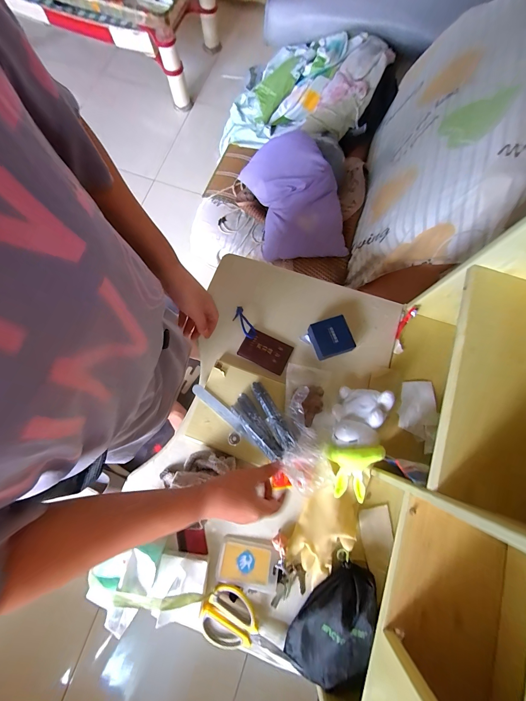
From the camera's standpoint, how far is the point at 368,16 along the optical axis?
1123mm

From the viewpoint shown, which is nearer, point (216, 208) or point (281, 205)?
point (281, 205)

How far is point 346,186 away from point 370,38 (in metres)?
0.553

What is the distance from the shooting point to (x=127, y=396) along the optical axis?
0.346 m

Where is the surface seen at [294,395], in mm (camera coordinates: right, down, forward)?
(62, 90, 559)

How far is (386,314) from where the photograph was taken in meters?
0.655

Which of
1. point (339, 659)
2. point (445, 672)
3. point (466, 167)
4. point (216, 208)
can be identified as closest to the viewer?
point (445, 672)

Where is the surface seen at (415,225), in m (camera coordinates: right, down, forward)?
(0.409, -0.336, 0.754)

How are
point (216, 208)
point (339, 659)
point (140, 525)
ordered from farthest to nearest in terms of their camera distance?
point (216, 208) → point (339, 659) → point (140, 525)

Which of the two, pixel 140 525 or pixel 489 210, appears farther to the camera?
pixel 489 210

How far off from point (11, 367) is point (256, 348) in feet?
1.553

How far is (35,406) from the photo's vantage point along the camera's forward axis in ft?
0.598

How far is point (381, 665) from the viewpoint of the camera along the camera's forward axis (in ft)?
1.186

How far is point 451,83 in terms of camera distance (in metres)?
0.814

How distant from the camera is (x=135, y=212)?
0.386 meters

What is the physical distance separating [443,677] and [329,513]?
0.231 m

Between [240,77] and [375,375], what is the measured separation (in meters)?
2.375

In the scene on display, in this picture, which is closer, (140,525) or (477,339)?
(140,525)

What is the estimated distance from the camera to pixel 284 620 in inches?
20.21

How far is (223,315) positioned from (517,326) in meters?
0.601

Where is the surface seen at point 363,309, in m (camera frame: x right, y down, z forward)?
(0.226, -0.093, 0.634)

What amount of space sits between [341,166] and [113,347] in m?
1.115

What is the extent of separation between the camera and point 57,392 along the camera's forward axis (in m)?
0.195
